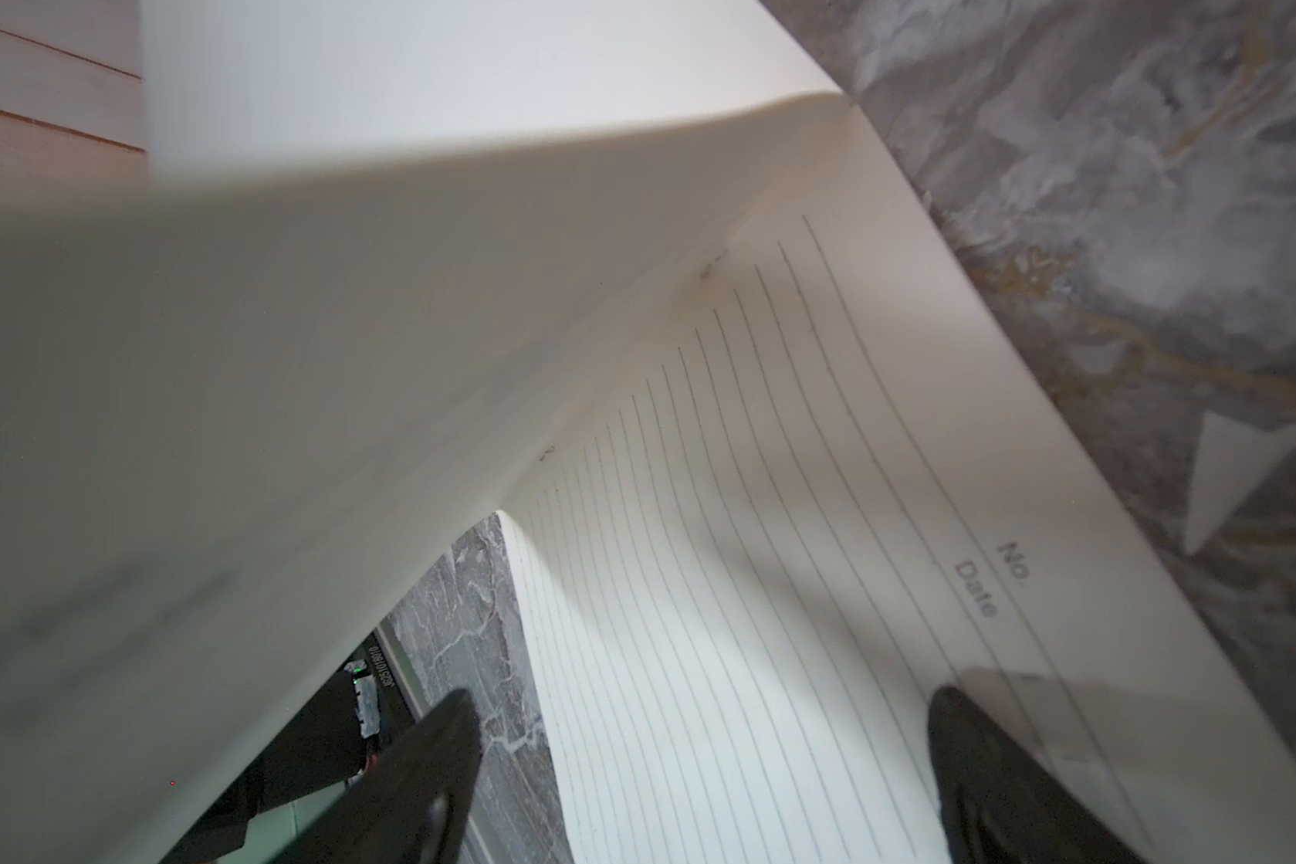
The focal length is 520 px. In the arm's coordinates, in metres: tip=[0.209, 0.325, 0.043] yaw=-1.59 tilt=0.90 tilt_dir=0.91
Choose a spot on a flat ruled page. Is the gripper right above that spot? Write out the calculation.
Flat ruled page: at (760, 567)
Going straight down, the gripper lands at: (813, 667)
Offset right in the image ~ -0.015 m
Offset up in the image ~ 0.019 m
Image right, in the arm's axes = (cos(yaw), sin(yaw)) = (cos(-1.59), sin(-1.59)) = (-0.019, -1.000)
Image up, in the arm's axes = (-sin(yaw), cos(yaw)) = (1.000, -0.019)
Move = offset right * image right + offset up * image up = -0.015 * (-0.019, -1.000) + 0.019 * (1.000, -0.019) = (0.019, 0.015) m
New position = tip + move = (0.209, 0.325) + (0.019, 0.015) = (0.228, 0.340) m
Distance to move = sqrt(0.019**2 + 0.015**2) = 0.024 m
Lined up (within 0.02 m)? 0.024 >= 0.02, so no
